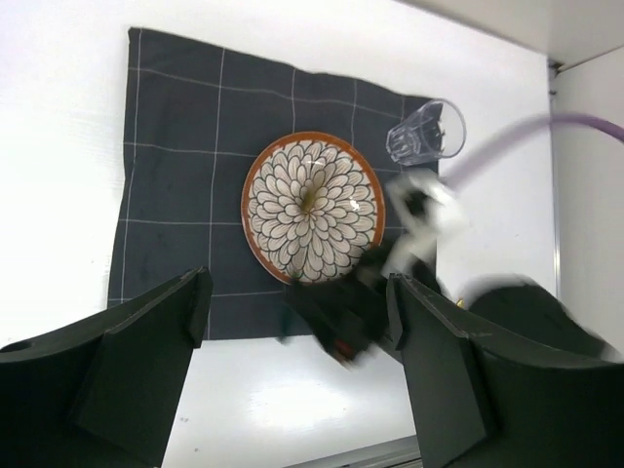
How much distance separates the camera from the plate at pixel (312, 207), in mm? 527 mm
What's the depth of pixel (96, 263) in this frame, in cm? 41.7 cm
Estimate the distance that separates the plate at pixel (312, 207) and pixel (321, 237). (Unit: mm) 43 mm
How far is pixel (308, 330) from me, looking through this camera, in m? 0.519 m
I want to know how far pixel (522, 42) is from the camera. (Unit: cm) 74.4 cm
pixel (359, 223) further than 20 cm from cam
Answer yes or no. Yes
